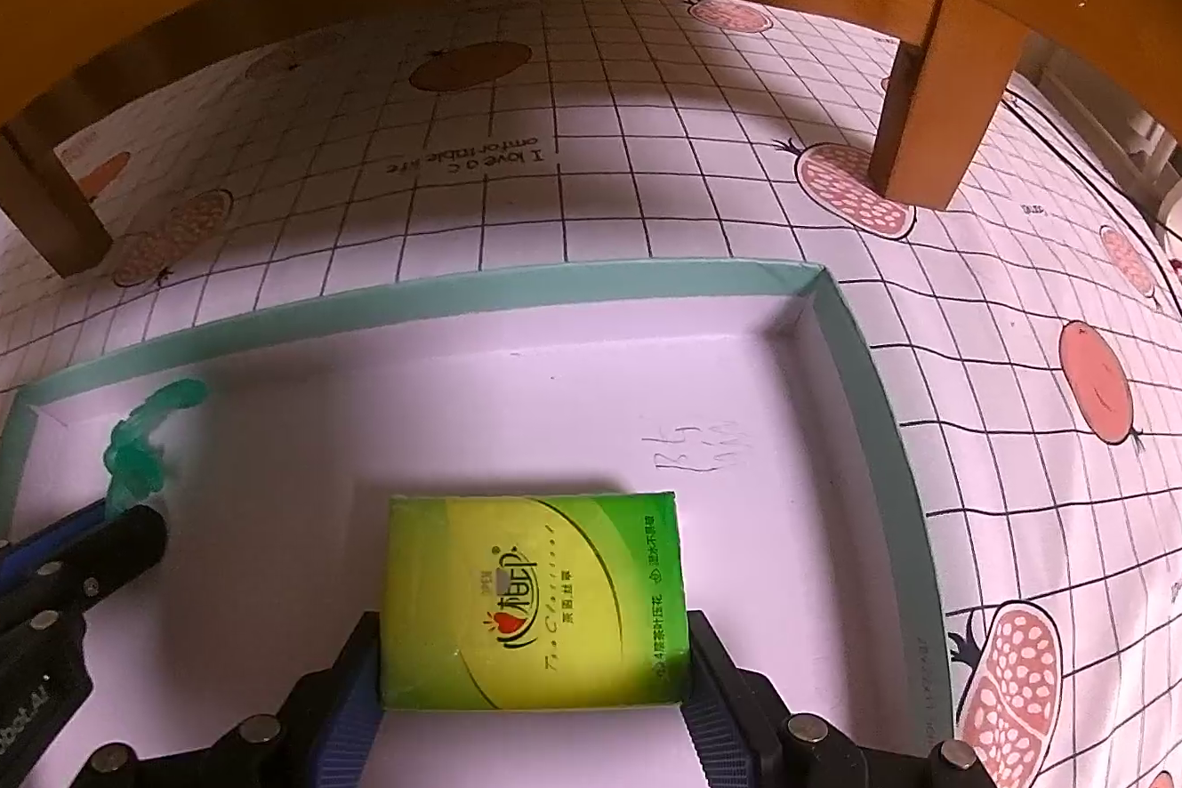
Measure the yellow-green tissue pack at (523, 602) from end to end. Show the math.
Physical span ≈ 6.1 cm
Edges: (384, 605), (683, 599)
Apparent span = √((683 − 384)² + (605 − 599)²) = 299 px
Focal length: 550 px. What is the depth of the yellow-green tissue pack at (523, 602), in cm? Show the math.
Depth = focal length × physical span ÷ apparent span = 550 × 6.1 ÷ 299 = 11.2 cm
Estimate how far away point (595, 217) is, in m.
0.186
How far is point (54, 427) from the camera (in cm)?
16.9
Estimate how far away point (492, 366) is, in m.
0.160
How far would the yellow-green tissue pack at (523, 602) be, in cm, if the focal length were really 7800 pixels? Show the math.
Depth = focal length × physical span ÷ apparent span = 7800 × 6.1 ÷ 299 = 159.1 cm
